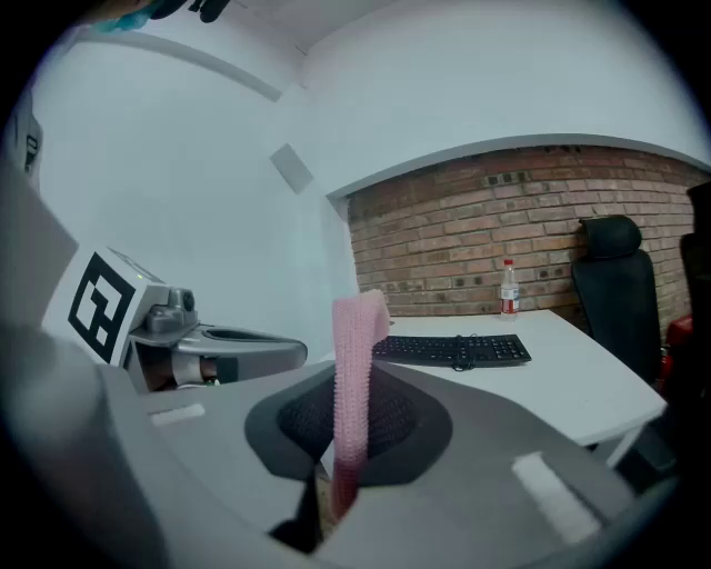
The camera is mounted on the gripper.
From the viewpoint of this photo, the surface at 251,228 is 598mm away.
From the viewpoint of this photo, the surface at 429,138 is 511mm away.
From the viewpoint of this photo, the keyboard near 451,349 is 382mm away.
